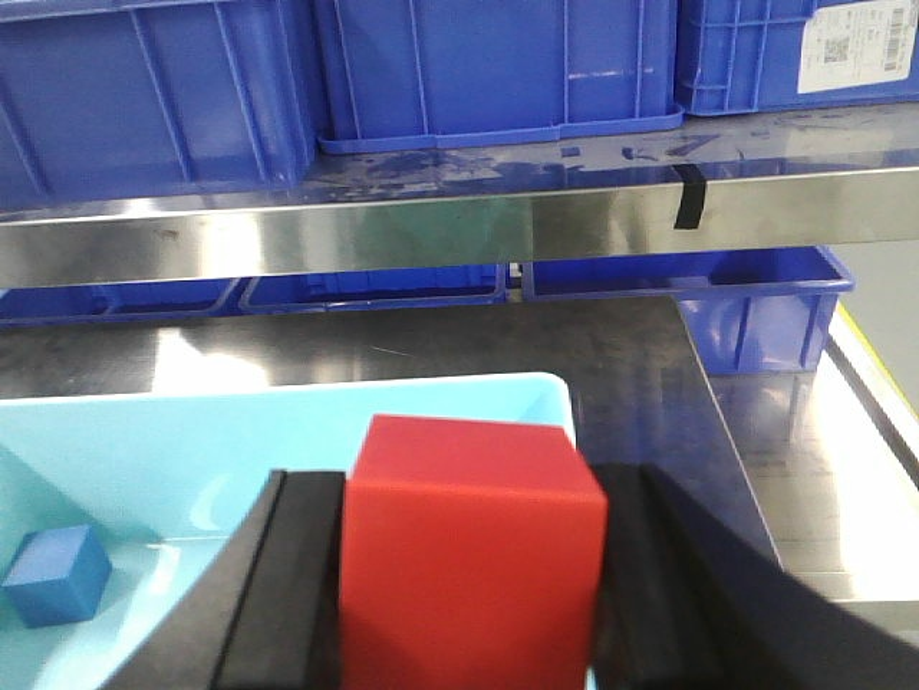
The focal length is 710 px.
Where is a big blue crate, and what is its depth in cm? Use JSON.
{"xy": [422, 72], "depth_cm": 67.9}
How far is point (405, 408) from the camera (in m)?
0.366
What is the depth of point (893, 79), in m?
0.675
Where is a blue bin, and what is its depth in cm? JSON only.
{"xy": [741, 53], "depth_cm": 66.4}
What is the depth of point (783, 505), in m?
0.907
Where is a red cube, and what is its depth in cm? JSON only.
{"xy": [474, 528], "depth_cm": 9.0}
